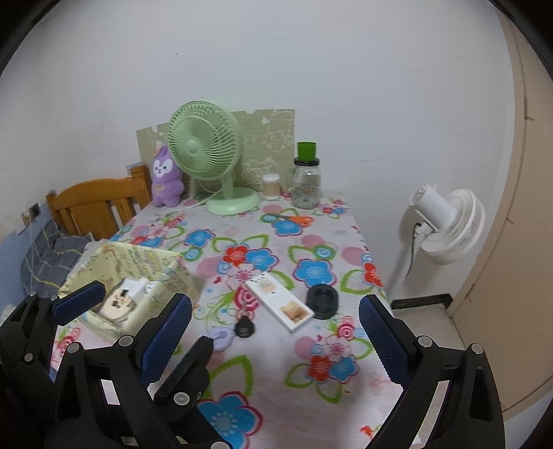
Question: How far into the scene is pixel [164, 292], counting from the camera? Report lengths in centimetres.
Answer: Pixel [164, 292] is at a depth of 25.1 cm.

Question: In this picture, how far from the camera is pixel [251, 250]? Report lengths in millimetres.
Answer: The camera sees pixel [251, 250] at a depth of 459 mm.

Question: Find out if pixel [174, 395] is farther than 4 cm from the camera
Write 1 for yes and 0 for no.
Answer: 1

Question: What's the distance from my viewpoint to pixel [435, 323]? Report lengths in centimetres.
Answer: The distance between the lens and pixel [435, 323] is 96.0 cm.

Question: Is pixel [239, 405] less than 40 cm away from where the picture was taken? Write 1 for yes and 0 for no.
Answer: 1

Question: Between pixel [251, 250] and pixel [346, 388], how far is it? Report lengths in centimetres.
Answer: The Euclidean distance from pixel [346, 388] to pixel [251, 250] measures 33.1 cm.

